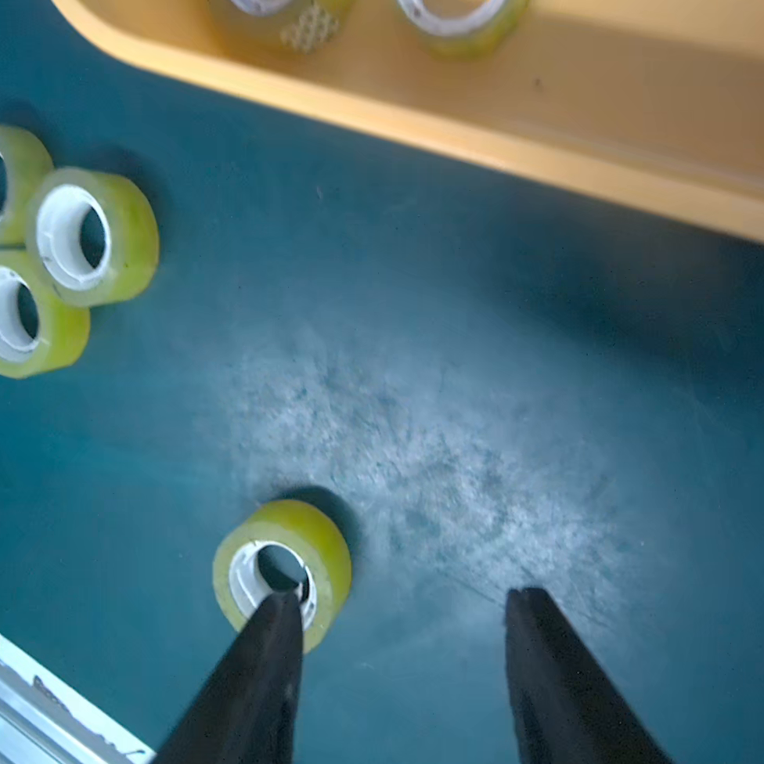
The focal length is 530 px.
Input: How much approach distance remains between the fingertips and the single roll near (290, 535)?
A. 16.6 centimeters
B. 7.7 centimeters
C. 5.2 centimeters
D. 11.3 centimeters
Output: B.
Input: Does the single roll near (290, 535) lie on the left-hand or right-hand side of the gripper?
A. left
B. right
Output: A.
